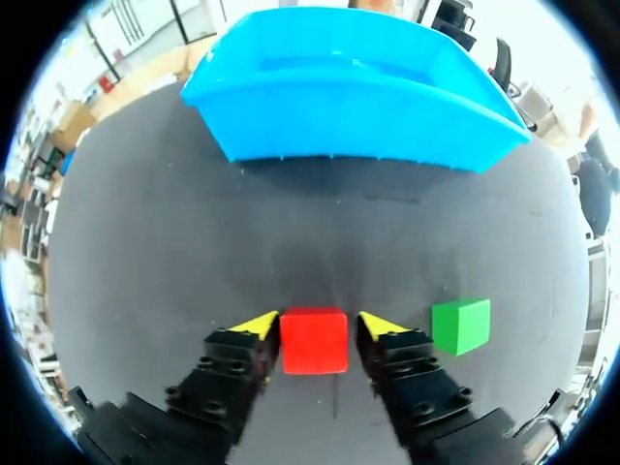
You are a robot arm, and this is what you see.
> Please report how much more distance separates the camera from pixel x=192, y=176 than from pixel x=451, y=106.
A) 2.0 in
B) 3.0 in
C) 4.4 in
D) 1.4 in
A)
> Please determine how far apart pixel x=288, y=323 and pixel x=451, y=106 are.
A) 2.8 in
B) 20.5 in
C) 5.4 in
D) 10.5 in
C)
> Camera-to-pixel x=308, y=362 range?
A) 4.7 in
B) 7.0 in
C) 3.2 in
C)
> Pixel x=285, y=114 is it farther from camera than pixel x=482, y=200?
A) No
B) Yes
A)
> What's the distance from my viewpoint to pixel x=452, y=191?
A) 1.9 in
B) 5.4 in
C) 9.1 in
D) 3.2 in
B)
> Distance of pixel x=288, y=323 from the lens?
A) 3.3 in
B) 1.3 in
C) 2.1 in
A)
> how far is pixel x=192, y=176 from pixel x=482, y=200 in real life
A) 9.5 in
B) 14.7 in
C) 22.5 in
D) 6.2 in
A)
